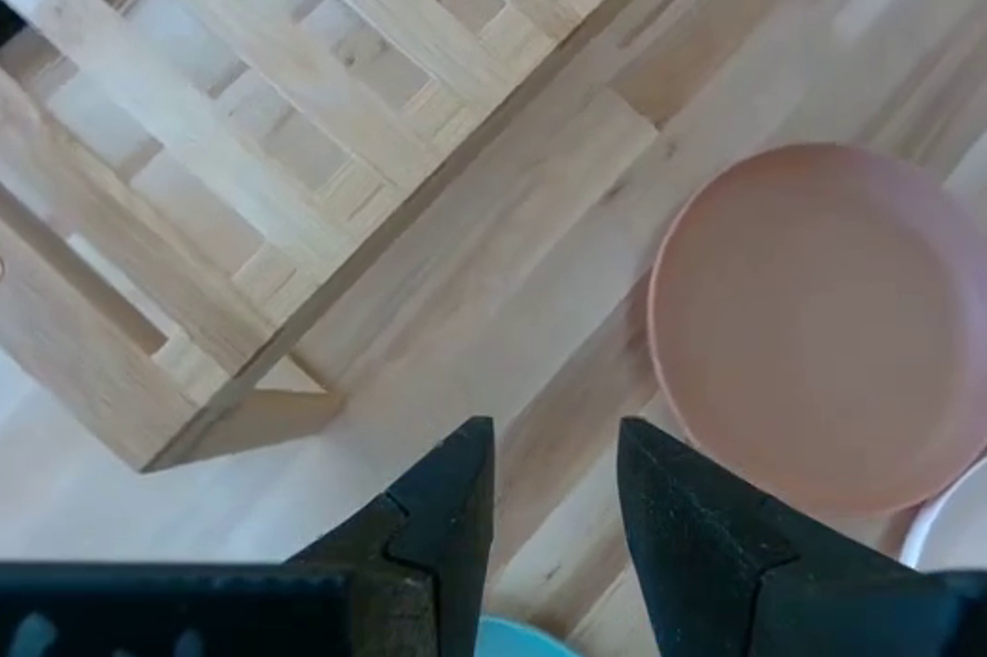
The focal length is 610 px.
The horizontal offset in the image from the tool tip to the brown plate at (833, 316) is 16.1 cm to the right.
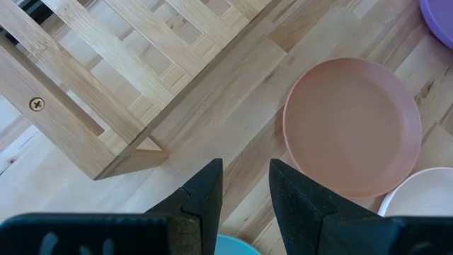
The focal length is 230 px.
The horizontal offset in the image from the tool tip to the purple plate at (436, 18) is 30.3 cm to the right.
